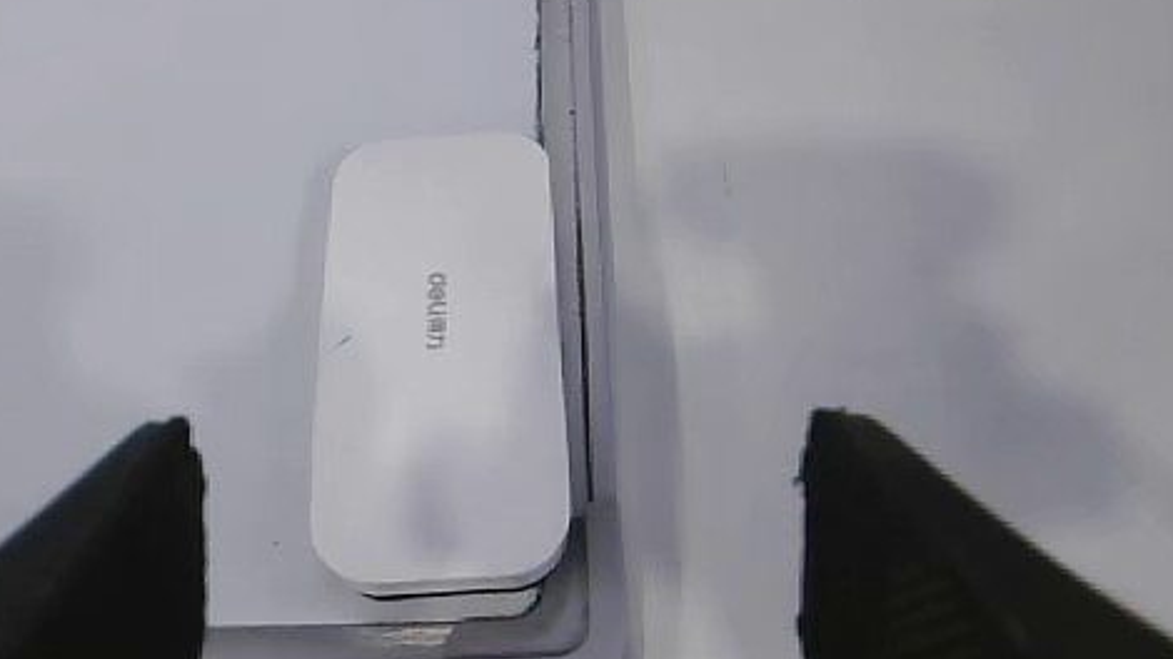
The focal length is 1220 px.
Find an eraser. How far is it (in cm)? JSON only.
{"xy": [440, 388], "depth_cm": 29.7}
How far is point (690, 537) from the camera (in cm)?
31.6
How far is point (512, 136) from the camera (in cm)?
35.1
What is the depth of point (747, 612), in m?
0.304
